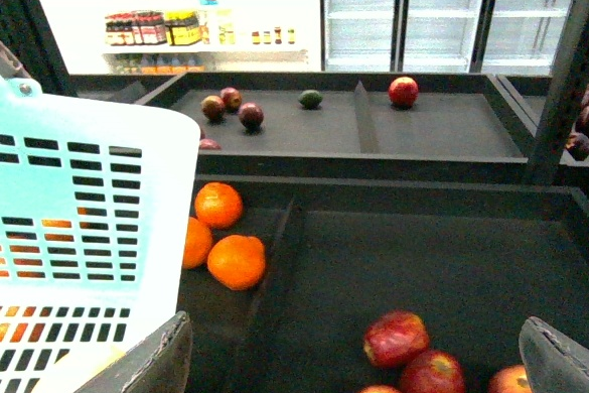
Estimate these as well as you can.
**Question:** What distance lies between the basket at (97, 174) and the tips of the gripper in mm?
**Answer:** 318 millimetres

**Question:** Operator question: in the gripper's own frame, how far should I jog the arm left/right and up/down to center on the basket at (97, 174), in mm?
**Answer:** 200 millimetres left, 52 millimetres down

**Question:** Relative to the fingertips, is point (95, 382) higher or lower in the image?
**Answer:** lower

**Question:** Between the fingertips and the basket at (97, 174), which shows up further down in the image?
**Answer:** the fingertips

